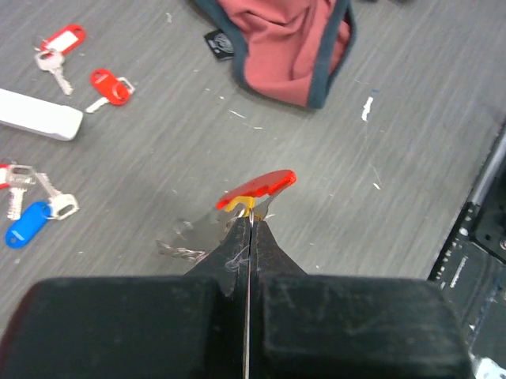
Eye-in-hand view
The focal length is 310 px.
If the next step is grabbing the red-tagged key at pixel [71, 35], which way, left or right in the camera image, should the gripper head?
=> left
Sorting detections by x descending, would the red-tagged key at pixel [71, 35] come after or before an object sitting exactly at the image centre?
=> after
